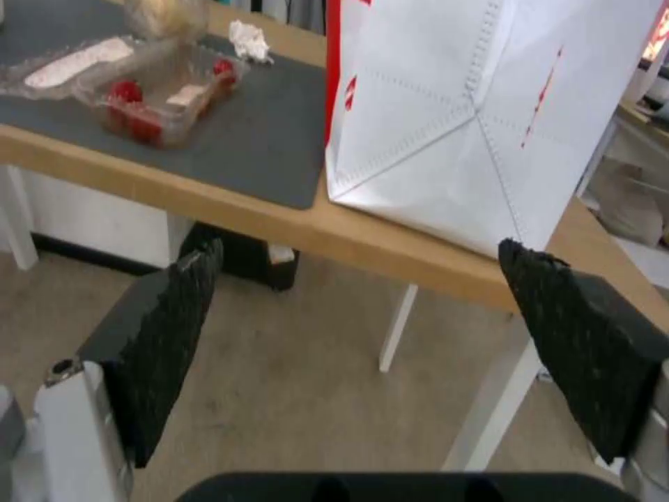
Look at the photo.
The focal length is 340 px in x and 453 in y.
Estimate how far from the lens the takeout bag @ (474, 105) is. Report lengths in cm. Close to 26.4 centimeters.
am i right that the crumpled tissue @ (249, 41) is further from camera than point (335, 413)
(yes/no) no
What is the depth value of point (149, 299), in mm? Depth: 88 millimeters.
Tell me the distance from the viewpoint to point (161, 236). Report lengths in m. Estimated at 1.224 meters.
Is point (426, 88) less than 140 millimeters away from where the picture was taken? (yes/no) no
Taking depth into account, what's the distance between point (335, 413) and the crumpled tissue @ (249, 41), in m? Around 0.879 meters.
